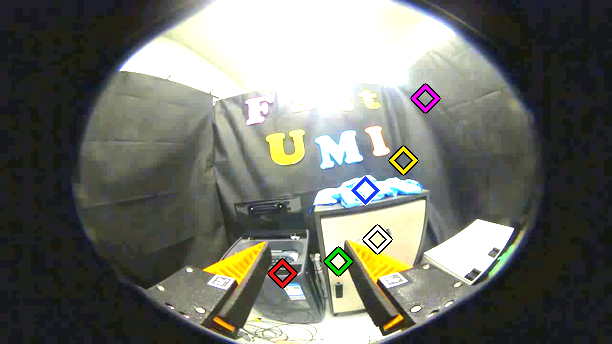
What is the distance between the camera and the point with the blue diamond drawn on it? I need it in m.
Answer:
about 0.484 m
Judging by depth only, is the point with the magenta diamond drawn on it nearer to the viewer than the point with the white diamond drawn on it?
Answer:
no
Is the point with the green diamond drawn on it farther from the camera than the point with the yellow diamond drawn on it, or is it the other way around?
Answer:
the point with the yellow diamond drawn on it
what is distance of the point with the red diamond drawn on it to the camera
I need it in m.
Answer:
about 0.479 m
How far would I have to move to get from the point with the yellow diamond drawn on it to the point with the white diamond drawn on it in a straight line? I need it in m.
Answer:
about 1.118 m
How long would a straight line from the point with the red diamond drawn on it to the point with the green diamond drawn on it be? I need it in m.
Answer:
about 0.219 m
